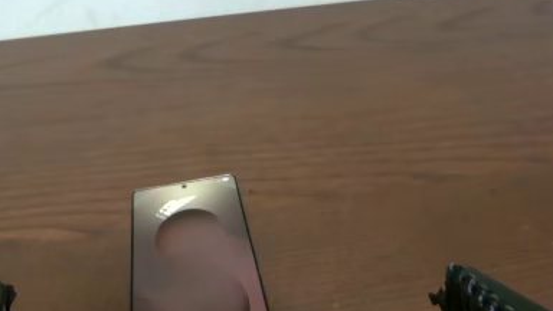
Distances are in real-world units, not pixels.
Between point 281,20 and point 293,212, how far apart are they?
32.7 cm

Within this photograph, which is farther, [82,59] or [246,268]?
[82,59]

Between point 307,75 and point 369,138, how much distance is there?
0.115 m

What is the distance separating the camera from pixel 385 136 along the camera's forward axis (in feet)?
1.318

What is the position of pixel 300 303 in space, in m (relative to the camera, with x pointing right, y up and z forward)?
(0.013, -0.085, 0.278)

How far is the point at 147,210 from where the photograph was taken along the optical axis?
318 millimetres

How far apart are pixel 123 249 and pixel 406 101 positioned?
0.284 m

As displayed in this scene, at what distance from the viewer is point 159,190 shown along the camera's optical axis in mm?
333

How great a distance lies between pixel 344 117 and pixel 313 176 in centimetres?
8.6

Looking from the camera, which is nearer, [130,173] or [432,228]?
[432,228]

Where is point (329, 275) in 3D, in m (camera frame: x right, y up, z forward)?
(0.031, -0.073, 0.294)

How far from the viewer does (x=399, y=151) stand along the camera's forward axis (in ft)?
1.268

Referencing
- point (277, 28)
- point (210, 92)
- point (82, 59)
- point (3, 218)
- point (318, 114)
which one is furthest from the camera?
point (277, 28)

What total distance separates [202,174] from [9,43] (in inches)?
14.14

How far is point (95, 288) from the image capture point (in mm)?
281

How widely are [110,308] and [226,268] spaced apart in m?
0.072

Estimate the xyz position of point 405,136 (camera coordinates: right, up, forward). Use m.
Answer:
(0.107, 0.017, 0.402)

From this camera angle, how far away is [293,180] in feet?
1.178

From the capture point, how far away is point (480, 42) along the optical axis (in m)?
0.538

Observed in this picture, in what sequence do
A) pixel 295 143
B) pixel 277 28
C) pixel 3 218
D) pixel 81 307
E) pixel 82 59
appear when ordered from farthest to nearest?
1. pixel 277 28
2. pixel 82 59
3. pixel 295 143
4. pixel 3 218
5. pixel 81 307

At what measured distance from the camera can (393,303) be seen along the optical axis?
0.280 metres

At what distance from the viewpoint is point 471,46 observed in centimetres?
52.9
